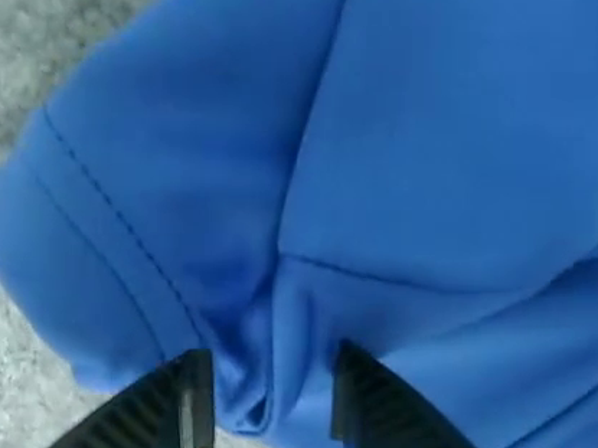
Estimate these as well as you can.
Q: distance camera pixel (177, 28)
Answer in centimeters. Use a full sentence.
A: Looking through the camera, pixel (177, 28) is about 11.6 cm away.
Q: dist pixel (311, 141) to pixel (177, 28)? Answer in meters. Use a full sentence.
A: From pixel (311, 141) to pixel (177, 28) it is 0.032 m.
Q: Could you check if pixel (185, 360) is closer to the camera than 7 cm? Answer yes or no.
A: No.
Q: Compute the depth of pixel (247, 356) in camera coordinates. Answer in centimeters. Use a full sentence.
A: Along the camera's viewing axis, pixel (247, 356) is 13.3 cm out.
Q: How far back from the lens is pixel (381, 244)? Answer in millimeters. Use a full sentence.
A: Pixel (381, 244) appears at a camera distance of 130 mm.
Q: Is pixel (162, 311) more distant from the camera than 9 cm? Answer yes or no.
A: Yes.
